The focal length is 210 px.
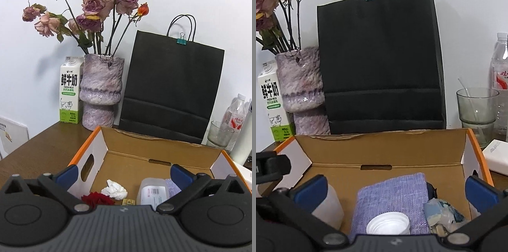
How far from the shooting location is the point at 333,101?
0.46 meters

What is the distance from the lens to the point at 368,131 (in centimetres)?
45.7

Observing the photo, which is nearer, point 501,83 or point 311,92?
point 501,83

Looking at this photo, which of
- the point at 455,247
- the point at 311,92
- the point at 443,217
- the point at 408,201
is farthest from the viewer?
the point at 311,92

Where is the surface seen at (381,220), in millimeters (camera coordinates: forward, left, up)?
(194, 2, -93)

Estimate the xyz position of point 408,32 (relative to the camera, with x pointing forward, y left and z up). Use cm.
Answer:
(35.3, -4.5, 16.9)

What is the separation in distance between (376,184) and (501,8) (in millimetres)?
448

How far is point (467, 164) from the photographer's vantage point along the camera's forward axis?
0.30 meters

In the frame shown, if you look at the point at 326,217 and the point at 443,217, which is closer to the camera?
the point at 443,217

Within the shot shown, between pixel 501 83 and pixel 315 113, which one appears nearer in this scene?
pixel 501 83

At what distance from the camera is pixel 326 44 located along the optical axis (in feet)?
1.38

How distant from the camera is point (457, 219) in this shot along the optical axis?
0.19 metres

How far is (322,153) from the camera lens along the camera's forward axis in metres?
0.40

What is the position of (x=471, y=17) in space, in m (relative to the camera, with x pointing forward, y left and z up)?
(0.397, -0.197, 0.245)

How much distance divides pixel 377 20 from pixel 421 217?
1.140ft

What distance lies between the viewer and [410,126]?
420mm

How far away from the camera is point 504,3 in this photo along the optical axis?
357 millimetres

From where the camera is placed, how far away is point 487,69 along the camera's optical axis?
0.43 meters

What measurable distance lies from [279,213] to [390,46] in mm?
361

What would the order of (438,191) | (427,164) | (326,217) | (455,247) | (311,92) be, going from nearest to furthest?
(455,247) < (326,217) < (438,191) < (427,164) < (311,92)

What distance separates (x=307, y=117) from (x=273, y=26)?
0.779ft

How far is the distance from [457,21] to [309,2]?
0.40m

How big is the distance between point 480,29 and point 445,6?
96 millimetres
